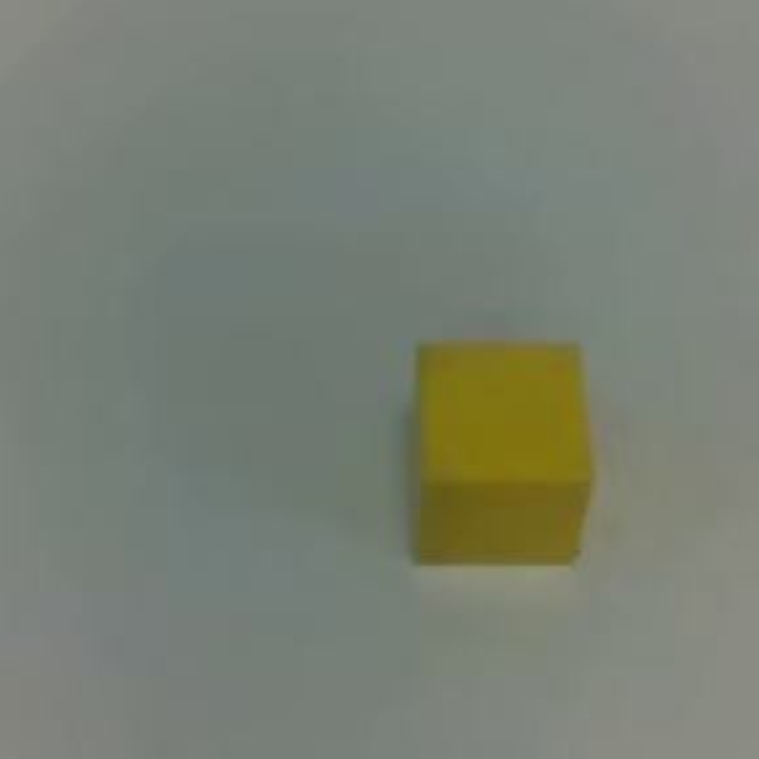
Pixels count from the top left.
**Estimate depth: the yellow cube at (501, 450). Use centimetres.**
It's roughly 36.2 centimetres from the lens.

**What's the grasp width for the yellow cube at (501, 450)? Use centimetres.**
Close to 4.0 centimetres.

